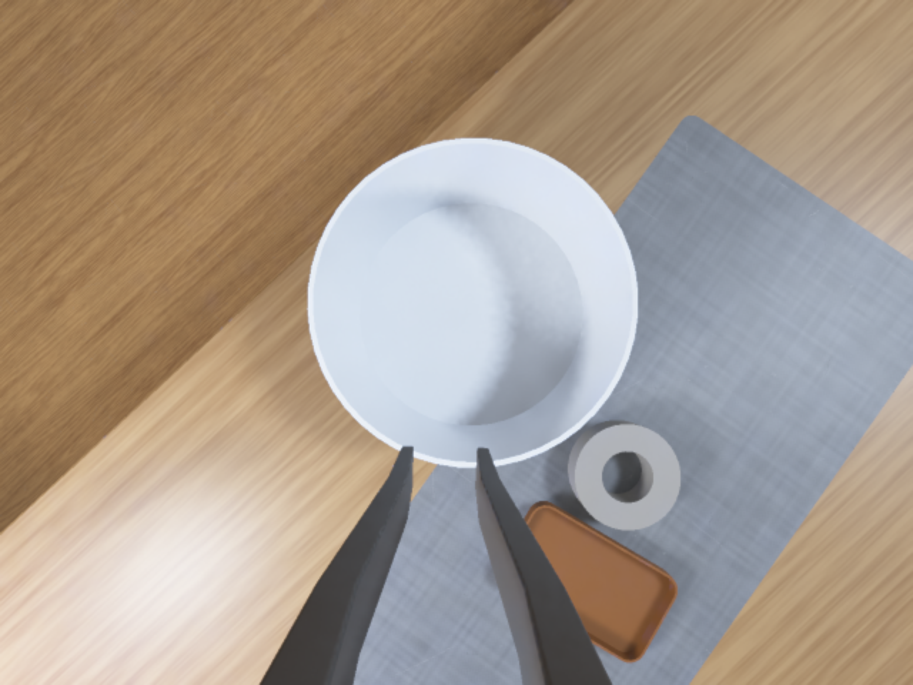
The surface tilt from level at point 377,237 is 83 degrees.
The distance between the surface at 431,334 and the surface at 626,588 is 21.0 centimeters.
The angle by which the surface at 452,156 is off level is 84 degrees.
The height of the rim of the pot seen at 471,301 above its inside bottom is 6.8 centimeters.
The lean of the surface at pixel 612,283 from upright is 7 degrees.
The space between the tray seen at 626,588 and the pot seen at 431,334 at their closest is 5.6 centimeters.
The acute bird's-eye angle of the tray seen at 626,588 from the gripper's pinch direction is 29 degrees.
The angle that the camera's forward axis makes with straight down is 2 degrees.
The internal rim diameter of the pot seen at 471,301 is 16.3 centimeters.
